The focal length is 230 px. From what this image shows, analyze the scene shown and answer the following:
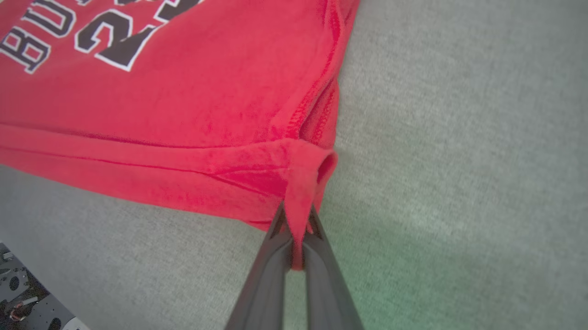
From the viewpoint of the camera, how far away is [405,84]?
135 millimetres

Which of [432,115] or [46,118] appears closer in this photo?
[432,115]

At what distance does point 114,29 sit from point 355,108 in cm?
18.9

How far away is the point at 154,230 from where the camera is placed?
0.14 m

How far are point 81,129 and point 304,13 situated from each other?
0.17m

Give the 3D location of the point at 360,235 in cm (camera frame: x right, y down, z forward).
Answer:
(3.6, 3.9, 12.1)

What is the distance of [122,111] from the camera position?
153 millimetres

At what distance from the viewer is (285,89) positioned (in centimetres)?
14.0

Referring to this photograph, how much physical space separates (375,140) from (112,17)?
0.709 ft

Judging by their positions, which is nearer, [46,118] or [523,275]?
[523,275]

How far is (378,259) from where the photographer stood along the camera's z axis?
0.12 meters

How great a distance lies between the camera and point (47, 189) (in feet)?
0.53

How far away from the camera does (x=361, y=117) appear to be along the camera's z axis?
133 millimetres

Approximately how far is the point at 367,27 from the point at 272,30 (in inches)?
2.46

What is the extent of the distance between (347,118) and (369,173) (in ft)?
0.11

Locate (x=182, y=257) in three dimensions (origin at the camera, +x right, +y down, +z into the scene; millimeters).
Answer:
(-66, 57, 135)

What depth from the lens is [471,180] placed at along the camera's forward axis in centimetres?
12.0

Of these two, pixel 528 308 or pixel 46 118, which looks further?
pixel 46 118

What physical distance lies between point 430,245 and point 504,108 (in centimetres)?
9.2

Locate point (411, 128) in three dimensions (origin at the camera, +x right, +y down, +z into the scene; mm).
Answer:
(68, -21, 129)

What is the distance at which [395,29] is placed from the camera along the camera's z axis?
0.474 ft
